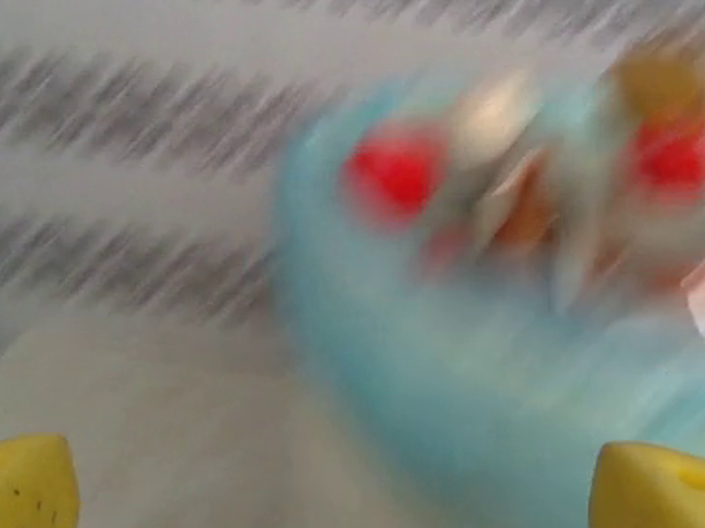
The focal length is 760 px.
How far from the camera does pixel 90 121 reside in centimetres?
55.5

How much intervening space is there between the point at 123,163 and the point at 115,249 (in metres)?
0.076

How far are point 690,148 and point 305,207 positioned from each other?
0.135 meters

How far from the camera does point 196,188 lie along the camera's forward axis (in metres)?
0.574

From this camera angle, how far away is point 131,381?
0.585 m

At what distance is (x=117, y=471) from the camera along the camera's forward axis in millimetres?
506

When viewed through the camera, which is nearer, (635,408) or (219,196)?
(635,408)

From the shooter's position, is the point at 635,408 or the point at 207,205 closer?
the point at 635,408

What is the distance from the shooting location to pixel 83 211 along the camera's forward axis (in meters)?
0.590

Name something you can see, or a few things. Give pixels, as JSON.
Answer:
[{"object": "bin", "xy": [493, 366]}]

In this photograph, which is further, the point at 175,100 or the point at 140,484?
the point at 175,100

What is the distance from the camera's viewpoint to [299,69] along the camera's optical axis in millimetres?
525

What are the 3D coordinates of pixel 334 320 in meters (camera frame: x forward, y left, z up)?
(0.204, 0.005, -0.015)

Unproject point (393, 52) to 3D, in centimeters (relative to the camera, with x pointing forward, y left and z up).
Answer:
(51.6, -2.9, 14.7)

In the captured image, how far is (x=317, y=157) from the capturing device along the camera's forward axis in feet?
0.829

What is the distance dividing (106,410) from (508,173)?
1.321 ft

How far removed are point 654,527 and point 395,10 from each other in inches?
18.33

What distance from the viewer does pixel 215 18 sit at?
512mm
